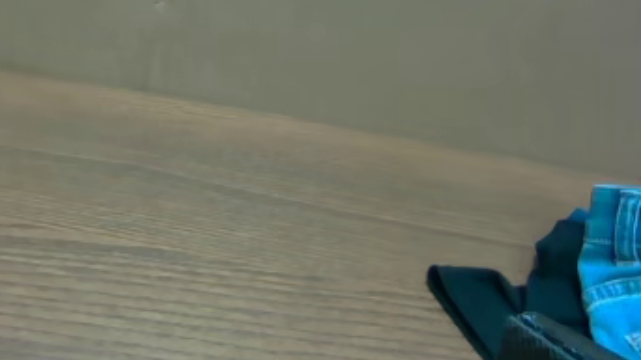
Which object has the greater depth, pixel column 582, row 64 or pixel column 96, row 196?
Pixel column 582, row 64.
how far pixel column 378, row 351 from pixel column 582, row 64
40.7 centimeters.
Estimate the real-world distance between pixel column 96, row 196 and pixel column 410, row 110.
34.6 centimeters.
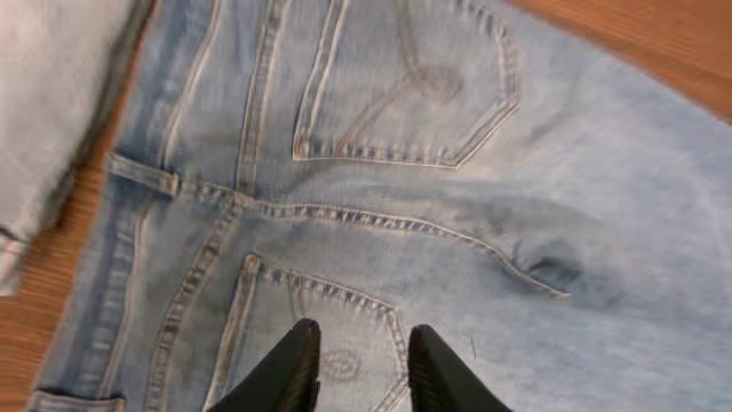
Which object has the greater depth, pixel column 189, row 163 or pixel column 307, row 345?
Pixel column 189, row 163.
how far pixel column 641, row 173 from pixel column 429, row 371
32.3 centimeters.
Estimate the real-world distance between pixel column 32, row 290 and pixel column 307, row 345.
27.2 centimeters.
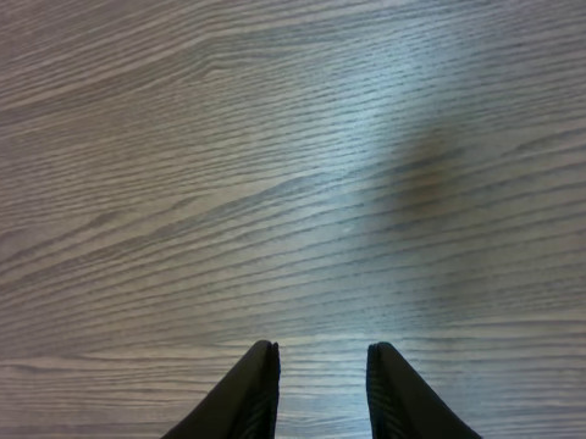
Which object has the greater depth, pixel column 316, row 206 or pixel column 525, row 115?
Pixel column 316, row 206.
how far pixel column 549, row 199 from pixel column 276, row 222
18.0 centimeters.
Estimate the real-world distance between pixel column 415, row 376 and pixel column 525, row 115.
21.5 centimeters.
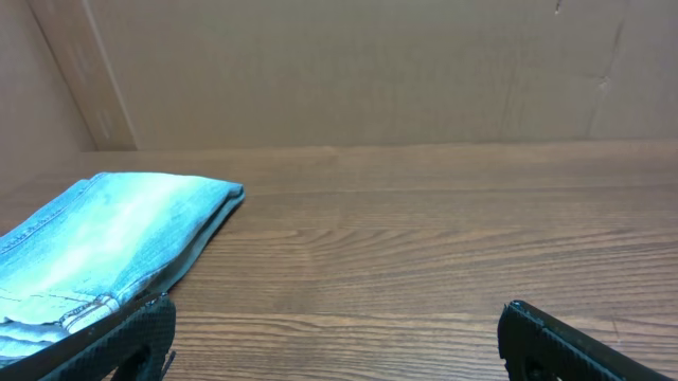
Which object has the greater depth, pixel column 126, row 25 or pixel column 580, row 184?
Pixel column 126, row 25.
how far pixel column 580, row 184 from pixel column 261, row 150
49.1 centimeters.
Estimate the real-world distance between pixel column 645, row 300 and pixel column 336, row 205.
31.6 centimeters.
